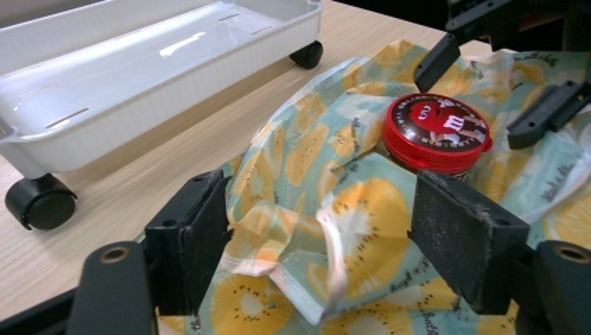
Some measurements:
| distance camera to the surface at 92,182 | 251 millimetres |
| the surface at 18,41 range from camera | 299 millimetres |
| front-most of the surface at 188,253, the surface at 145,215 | the surface at 188,253 |
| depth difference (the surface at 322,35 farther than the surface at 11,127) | 259 millimetres |
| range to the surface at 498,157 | 193 millimetres |
